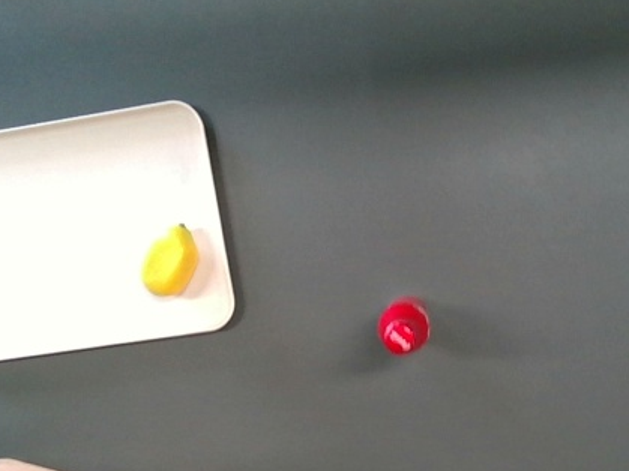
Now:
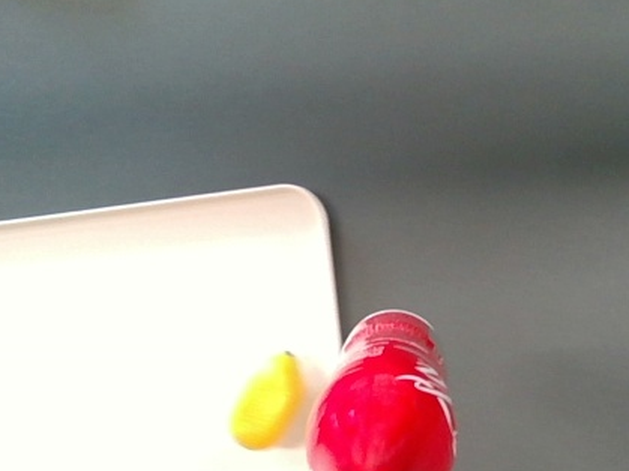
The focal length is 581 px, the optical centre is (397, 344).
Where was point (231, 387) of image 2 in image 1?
[145, 255]
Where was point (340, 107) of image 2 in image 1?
[209, 40]
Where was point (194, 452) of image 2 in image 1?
[121, 304]
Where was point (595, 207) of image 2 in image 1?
[398, 109]
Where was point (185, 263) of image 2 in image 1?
[104, 163]
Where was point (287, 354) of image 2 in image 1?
[181, 226]
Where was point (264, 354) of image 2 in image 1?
[167, 229]
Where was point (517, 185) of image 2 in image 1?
[341, 94]
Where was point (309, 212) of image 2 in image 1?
[192, 121]
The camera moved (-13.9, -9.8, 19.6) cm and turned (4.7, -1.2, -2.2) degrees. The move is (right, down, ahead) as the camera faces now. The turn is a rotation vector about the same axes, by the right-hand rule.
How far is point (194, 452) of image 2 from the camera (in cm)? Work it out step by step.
Same point in image 1: (121, 304)
Lens distortion: small
Without the rotation = (121, 304) rotated by (-4.7, 1.2, 2.2) degrees = (137, 342)
Disparity in y = 342 - 452 = -110 px
Pixels from centre = 342 - 344 = -2 px
Depth = (focal length * move down - pixels from centre * move ahead) / disparity = (581 * (-9.8) - (-2) * 19.6) / (-110) = (-5693.8 - (-39.2)) / (-110) = -5654.6 / (-110) = 51.4 cm
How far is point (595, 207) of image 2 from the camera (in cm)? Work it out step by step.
Same point in image 1: (398, 109)
Lens distortion: small
Without the rotation = (398, 109) rotated by (-4.7, 1.2, 2.2) degrees = (418, 163)
Disparity in x = 418 - 595 = -177 px
Pixels from centre = 418 - 397 = 21 px
Depth = (focal length * move right - pixels from centre * move ahead) / disparity = (581 * (-13.9) - 21 * 19.6) / (-177) = (-8075.9 - 411.6) / (-177) = -8487.5 / (-177) = 48.0 cm
